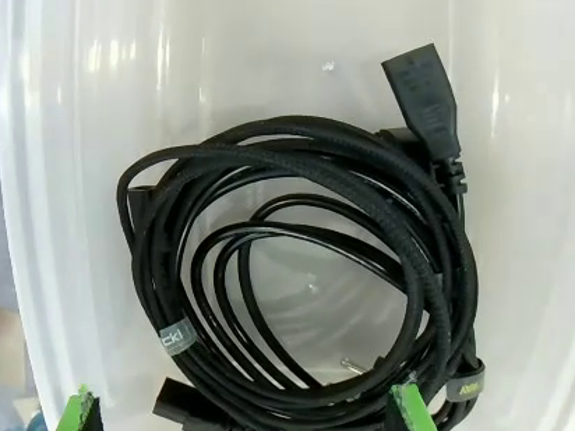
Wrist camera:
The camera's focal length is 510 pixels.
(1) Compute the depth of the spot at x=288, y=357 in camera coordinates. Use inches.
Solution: 10.4in.
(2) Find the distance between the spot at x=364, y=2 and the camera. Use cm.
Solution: 22.9cm.
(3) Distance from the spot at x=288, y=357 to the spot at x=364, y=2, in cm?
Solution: 18.7cm.
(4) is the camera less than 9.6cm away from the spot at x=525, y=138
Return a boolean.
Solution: False
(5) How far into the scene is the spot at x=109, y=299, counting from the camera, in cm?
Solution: 21.3cm.
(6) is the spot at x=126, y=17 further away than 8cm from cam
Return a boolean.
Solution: True
